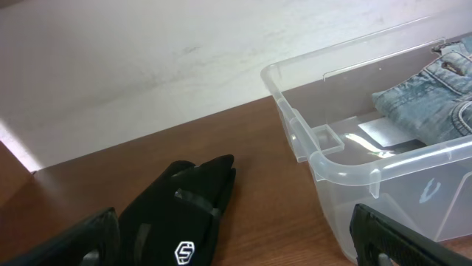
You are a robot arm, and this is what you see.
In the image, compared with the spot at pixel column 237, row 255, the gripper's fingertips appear higher.
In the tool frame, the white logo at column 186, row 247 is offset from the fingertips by 0.052 meters to the left, 0.144 meters down and 0.100 meters forward.
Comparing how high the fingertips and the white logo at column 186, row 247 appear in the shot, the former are higher.
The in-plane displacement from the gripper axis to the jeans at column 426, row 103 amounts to 0.242 meters to the right and 0.026 meters down.
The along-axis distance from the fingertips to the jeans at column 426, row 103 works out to 0.217 meters.
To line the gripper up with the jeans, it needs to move 0.242 meters to the right.
